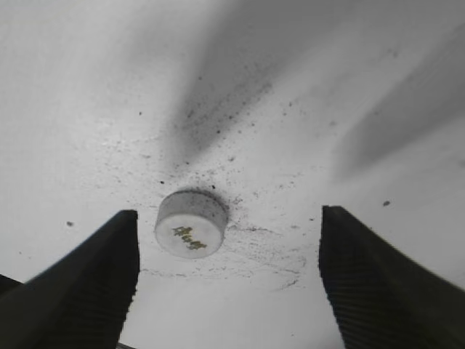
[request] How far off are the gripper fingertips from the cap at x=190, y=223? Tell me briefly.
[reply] The Euclidean distance from the gripper fingertips to the cap at x=190, y=223 is 2.4 centimeters.
